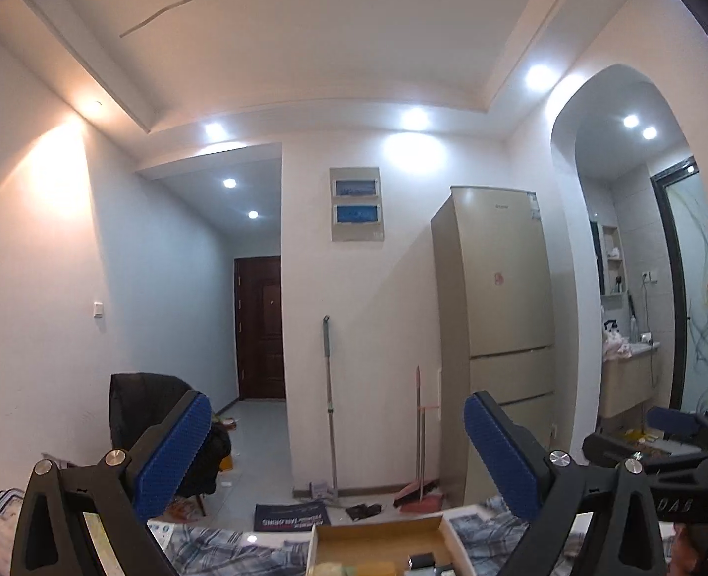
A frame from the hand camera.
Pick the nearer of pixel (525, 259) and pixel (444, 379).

pixel (525, 259)

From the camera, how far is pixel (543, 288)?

about 1.33 m

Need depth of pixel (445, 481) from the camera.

about 1.50 m

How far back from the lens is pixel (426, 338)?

about 1.77 m

